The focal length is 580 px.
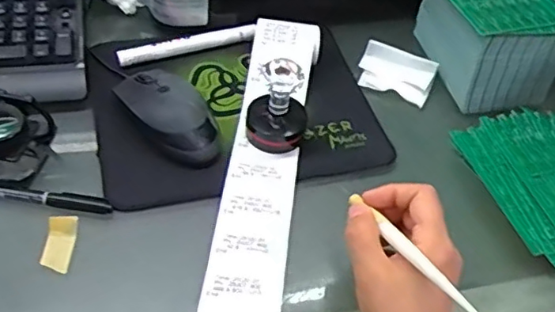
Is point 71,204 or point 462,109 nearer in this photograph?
point 71,204

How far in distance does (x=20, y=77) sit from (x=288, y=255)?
0.956 feet

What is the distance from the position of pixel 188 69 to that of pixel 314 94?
13.0cm

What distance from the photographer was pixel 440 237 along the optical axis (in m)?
0.376

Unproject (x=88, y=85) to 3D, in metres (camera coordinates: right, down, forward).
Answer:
(-0.175, -0.066, 0.540)

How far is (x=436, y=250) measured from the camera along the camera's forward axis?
0.371 meters

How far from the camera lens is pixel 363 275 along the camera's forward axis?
0.372 metres

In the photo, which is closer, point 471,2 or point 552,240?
point 552,240

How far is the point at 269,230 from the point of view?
0.456 meters

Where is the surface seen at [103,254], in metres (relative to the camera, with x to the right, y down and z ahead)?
(-0.131, 0.074, 0.438)

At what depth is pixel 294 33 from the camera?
1.878 ft

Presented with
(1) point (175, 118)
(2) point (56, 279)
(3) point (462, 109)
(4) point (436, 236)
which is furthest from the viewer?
(3) point (462, 109)

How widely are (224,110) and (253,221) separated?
0.442ft

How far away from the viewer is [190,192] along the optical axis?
0.473 m

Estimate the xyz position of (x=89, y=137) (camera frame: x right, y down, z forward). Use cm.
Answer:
(-16.8, -1.7, 52.3)

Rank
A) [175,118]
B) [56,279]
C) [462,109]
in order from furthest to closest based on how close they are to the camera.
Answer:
[462,109] → [175,118] → [56,279]

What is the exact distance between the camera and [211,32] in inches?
23.64

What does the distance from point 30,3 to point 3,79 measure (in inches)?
3.22

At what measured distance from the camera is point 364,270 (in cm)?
37.3

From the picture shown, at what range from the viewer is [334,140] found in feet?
1.754

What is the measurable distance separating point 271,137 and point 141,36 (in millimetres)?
202

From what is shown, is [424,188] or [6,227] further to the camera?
[6,227]

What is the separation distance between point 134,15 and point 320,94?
0.765 ft
